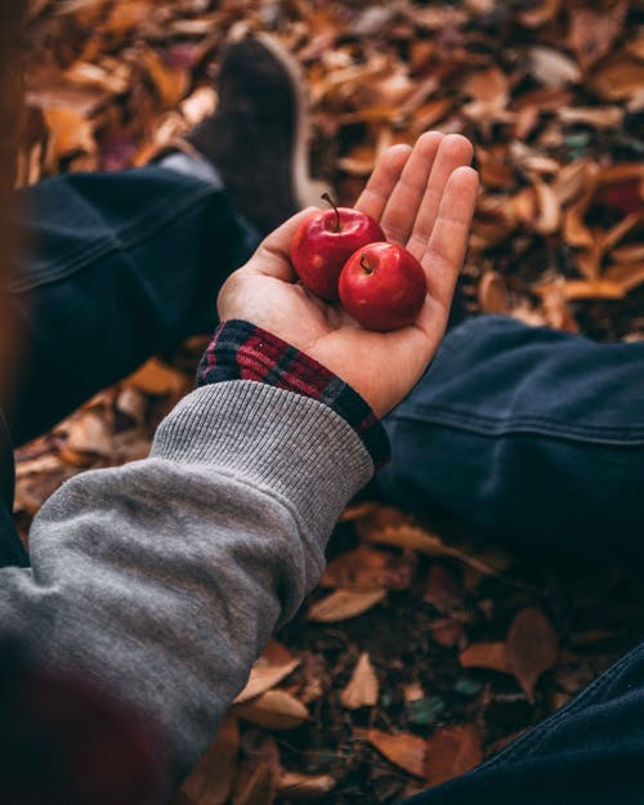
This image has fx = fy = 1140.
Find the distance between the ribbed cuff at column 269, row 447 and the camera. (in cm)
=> It's roughly 53.9 cm from the lens.
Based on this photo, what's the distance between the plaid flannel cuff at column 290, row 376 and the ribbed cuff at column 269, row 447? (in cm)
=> That's roughly 4.9 cm.
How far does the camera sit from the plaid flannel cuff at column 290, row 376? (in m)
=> It's 0.573 m away.
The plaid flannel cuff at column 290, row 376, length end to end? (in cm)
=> I'd say 10.3 cm.
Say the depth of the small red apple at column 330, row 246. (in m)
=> It's roughly 0.659 m from the lens.
